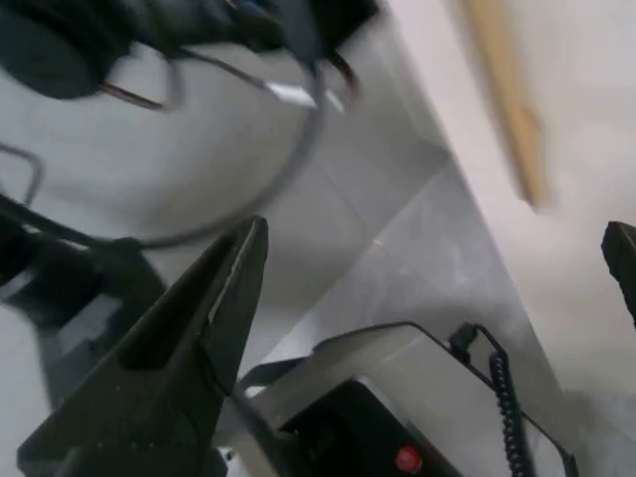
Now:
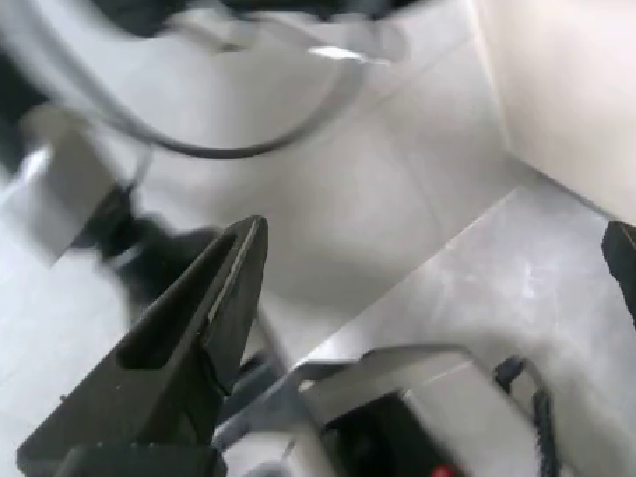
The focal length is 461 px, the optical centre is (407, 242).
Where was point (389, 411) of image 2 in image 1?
[351, 398]
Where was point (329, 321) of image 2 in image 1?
[276, 324]
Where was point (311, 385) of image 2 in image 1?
[262, 389]
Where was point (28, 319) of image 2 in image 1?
out of view
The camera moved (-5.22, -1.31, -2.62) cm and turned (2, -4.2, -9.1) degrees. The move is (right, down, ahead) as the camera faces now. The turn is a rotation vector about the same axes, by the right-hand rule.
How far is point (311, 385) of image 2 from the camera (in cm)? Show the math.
Same point in image 1: (262, 389)
Lens distortion: small
Without the rotation = (262, 389) rotated by (-2, 4.2, 9.1) degrees = (275, 381)
Parallax in x = 275 - 311 = -36 px
Pixels from centre = 275 - 407 = -132 px
Depth = (focal length × move right - pixels from centre × move ahead) / parallax = (461 × (-5.22) - (-132) × (-2.62)) / (-36) = (-2406.42 - 345.84) / (-36) = -2752.26 / (-36) = 76.5 cm
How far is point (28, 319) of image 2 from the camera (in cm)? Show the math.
Same point in image 1: out of view, so can't triangulate
Estimated depth ≈ 70.8 cm
